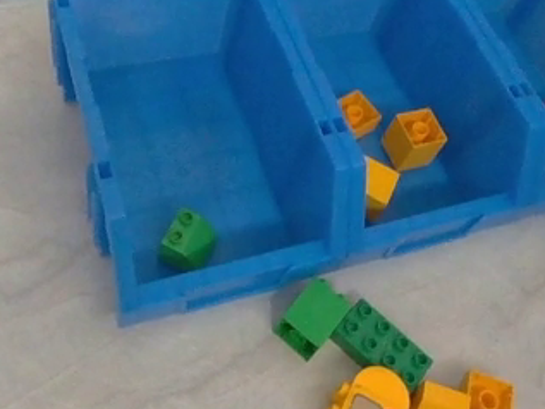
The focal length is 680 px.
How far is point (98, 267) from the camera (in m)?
0.470
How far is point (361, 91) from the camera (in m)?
0.601
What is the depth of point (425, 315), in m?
0.494
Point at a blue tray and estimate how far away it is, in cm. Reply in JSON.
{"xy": [208, 62], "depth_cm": 58.6}
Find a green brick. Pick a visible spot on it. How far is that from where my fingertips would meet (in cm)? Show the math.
Where the fingertips would meet: pixel (255, 372), depth ≈ 9.3 cm
Green brick: pixel (365, 334), depth ≈ 45.9 cm
Ahead = object depth - fingertip depth = 45.9 - 9.3 = 36.6 cm
Right of the fingertips ≈ 7.8 cm
Down from the fingertips ≈ 11.3 cm
Distance = √(ahead² + right² + down²) = √(36.6² + 7.8² + 11.3²) = 39.1 cm
